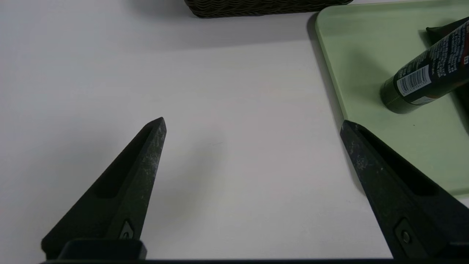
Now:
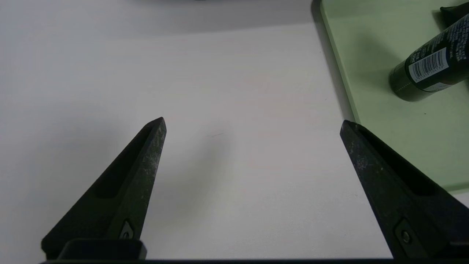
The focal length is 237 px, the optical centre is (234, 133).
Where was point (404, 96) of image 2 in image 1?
[394, 108]
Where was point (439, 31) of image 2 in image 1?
[424, 49]
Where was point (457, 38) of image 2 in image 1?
[438, 56]
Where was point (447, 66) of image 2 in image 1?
[429, 81]
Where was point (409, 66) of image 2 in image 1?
[397, 81]
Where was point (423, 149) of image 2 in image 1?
[412, 158]
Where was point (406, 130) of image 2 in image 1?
[396, 141]
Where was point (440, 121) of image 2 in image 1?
[428, 132]
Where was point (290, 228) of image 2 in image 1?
[286, 232]
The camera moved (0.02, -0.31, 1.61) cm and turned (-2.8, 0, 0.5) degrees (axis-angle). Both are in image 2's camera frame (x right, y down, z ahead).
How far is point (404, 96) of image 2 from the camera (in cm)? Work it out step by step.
Same point in image 1: (394, 108)
Lens distortion: small
With the camera's turn undone = (394, 108) rotated by (2.8, 0, -0.5) degrees = (395, 95)
Disparity in x = 395 − 404 = -9 px, too small to triangulate
Depth by eye ≈ 26.3 cm
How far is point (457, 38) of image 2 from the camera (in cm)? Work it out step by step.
Same point in image 1: (438, 56)
Lens distortion: small
With the camera's turn undone = (438, 56) rotated by (2.8, 0, -0.5) degrees = (441, 41)
Disparity in x = 441 − 457 = -16 px
Pixels from centre = 441 − 234 = 207 px
Depth = (focal length × move right − pixels from centre × move ahead) ÷ disparity = (237 × 0.02 − 207 × 1.61) ÷ (-16) = (4.74 − 333.27) ÷ (-16) = -328.53 ÷ (-16) = 20.5 cm
